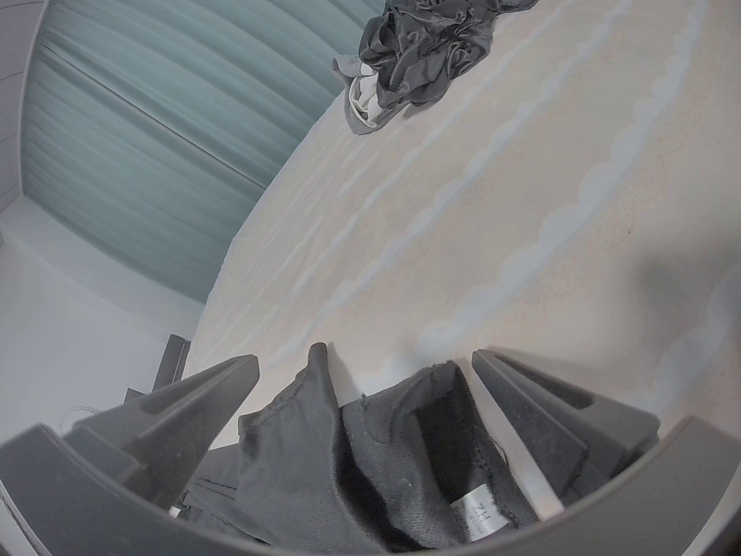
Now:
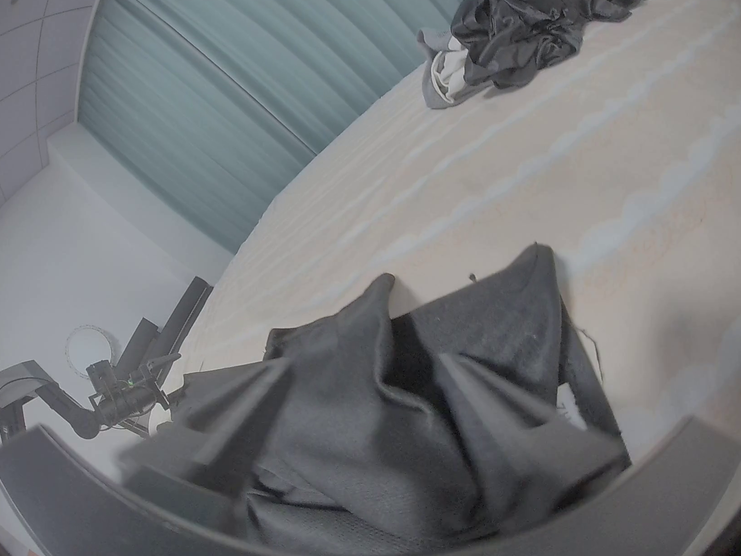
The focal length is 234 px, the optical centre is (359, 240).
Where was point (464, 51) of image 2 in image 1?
[375, 76]
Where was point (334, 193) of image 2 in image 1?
[283, 235]
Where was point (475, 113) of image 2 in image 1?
[396, 136]
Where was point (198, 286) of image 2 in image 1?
[175, 344]
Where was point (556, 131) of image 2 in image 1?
[470, 150]
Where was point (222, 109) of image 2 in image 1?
[163, 160]
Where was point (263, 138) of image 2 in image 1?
[210, 182]
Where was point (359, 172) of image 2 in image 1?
[301, 210]
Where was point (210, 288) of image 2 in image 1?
[188, 344]
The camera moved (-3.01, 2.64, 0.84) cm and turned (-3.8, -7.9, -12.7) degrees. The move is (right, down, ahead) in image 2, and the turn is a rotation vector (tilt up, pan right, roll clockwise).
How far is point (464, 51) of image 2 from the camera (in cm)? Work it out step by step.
Same point in image 1: (375, 76)
Lens distortion: too large to triangulate
Depth by eye ≈ 23.6 cm
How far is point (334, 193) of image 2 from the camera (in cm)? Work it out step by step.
Same point in image 1: (283, 235)
Lens distortion: small
Without the rotation = (283, 235) rotated by (3.8, 7.9, 12.7) degrees = (321, 207)
Shift in y = 207 - 193 = 14 px
Pixels from centre = 207 - 240 = -33 px
Depth = (focal length · move down - pixels from centre · move ahead) / shift = (234 · 2.64 - (-33) · 0.84) / 14 = (617.76 - (-27.72)) / 14 = 645.48 / 14 = 46.1 cm
